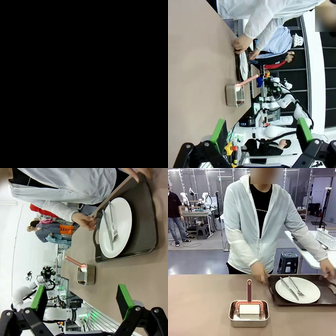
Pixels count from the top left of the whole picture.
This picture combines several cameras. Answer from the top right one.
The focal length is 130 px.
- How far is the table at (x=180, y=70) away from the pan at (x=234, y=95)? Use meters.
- around 0.33 m
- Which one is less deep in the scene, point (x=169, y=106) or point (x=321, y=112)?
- point (x=169, y=106)
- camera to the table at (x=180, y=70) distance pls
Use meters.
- around 0.31 m
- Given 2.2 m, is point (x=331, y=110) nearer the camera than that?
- nope
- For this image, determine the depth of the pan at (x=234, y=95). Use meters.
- around 0.61 m
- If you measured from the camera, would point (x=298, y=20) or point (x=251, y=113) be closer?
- point (x=251, y=113)
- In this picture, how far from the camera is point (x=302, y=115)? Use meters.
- around 1.19 m
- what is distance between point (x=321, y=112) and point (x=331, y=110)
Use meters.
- around 0.47 m
